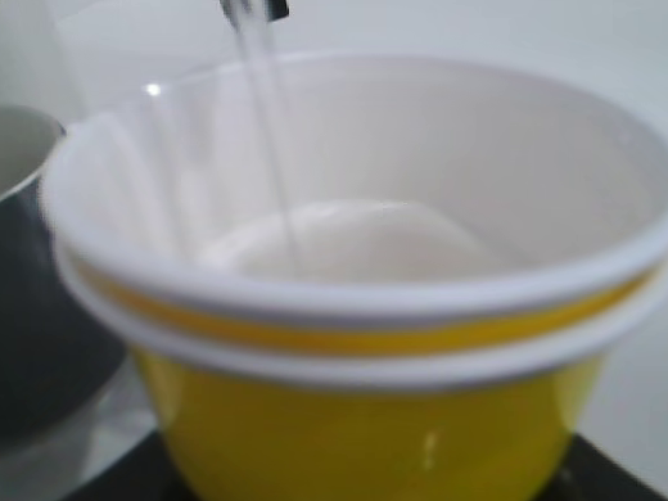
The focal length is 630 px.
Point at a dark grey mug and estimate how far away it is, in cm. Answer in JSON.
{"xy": [25, 356], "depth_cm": 19.0}
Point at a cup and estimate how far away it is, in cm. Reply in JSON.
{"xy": [1, 58], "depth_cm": 32.4}
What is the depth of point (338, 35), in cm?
48.2
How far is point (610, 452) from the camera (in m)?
0.194
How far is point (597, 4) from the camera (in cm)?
49.9
